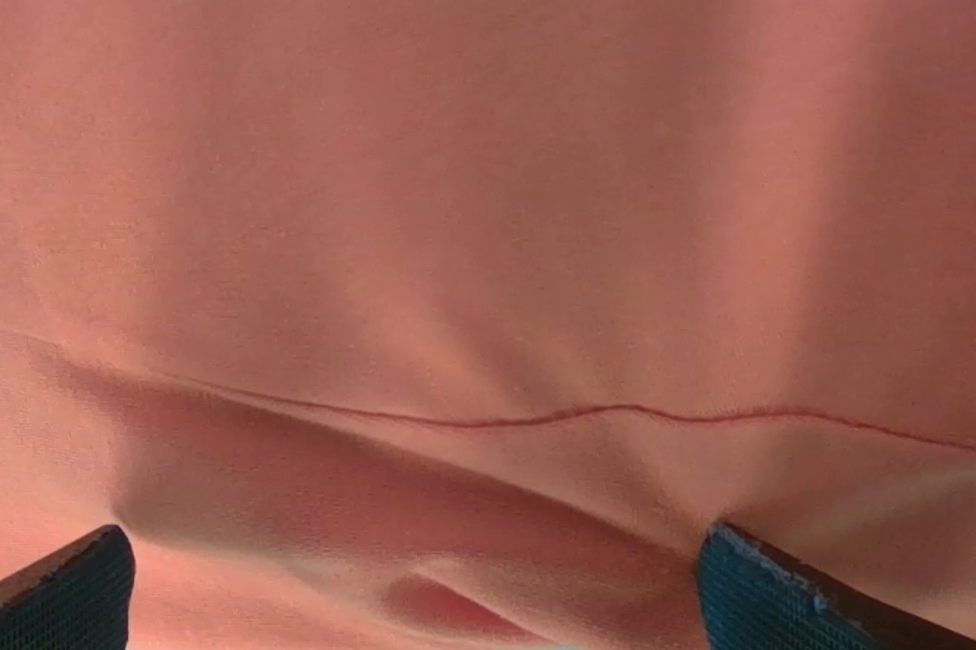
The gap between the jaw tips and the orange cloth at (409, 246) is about 2 inches.
